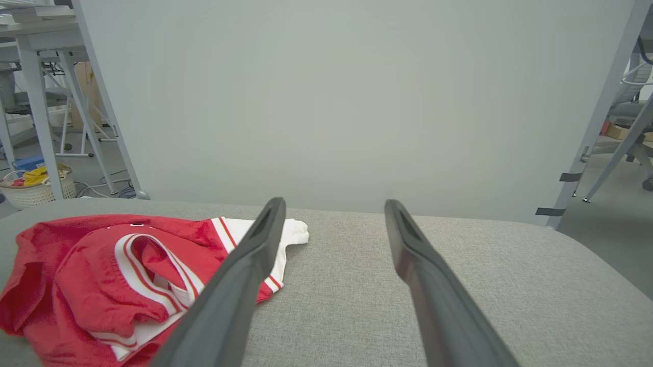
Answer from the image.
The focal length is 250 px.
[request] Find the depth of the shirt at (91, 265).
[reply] 0.238 meters
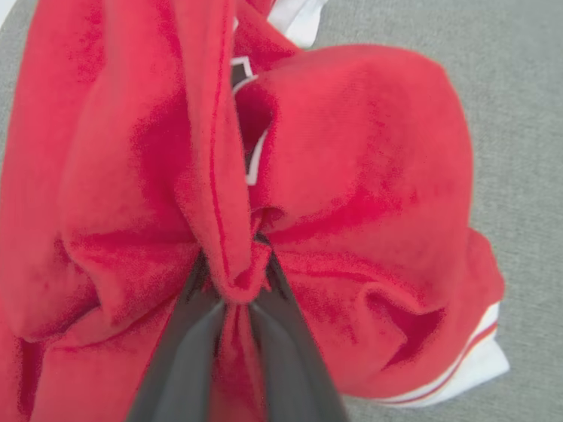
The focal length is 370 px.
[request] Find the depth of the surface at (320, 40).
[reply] 0.198 meters
